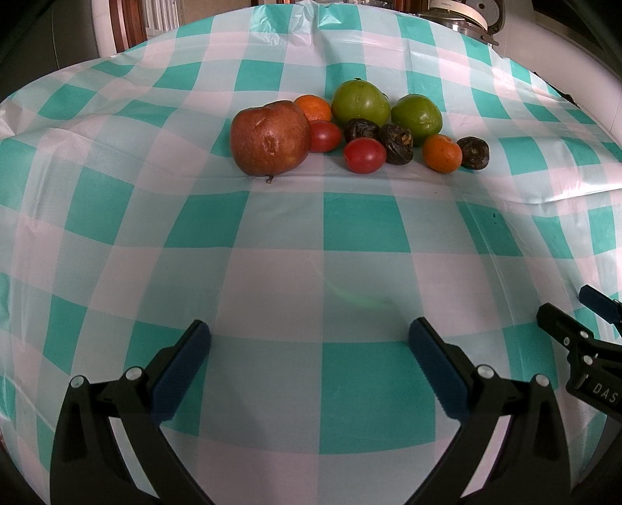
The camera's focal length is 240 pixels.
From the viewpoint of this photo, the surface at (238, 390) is 0.10 meters away.
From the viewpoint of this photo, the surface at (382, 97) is 0.20 meters away.
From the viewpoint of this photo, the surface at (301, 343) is 0.11 meters away.
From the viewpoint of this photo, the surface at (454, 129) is 0.23 meters away.
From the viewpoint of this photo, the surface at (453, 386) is 0.06 meters away.
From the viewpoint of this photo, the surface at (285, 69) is 0.24 meters away.
